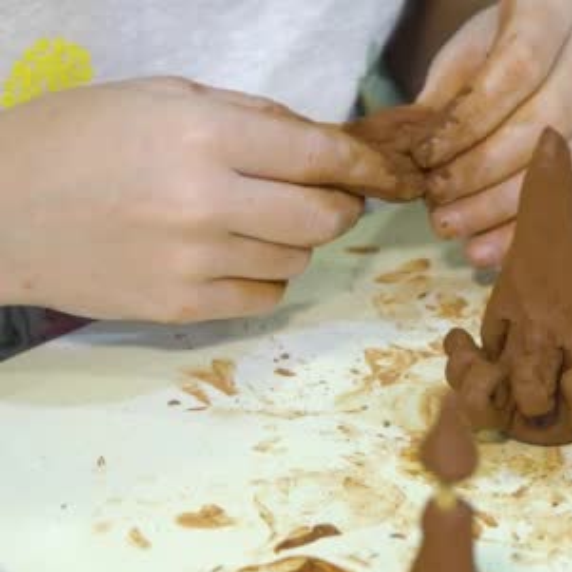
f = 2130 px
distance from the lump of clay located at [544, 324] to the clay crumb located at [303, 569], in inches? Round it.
about 4 in
